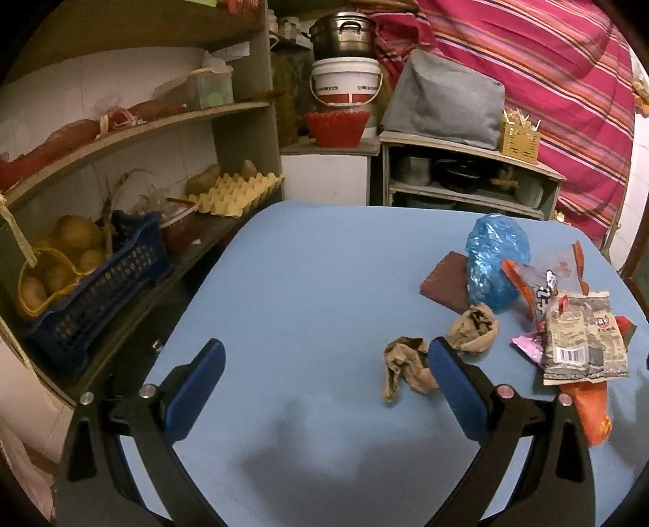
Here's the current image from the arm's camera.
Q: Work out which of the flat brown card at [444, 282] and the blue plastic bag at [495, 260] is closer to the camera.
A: blue plastic bag
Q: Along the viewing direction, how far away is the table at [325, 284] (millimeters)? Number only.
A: 275
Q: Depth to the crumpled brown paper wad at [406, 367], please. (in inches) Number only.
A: 6.2
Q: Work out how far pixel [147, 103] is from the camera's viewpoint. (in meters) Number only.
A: 0.347
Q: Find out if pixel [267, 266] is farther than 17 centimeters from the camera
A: yes
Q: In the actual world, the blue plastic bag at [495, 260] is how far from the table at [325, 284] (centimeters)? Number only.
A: 18.4
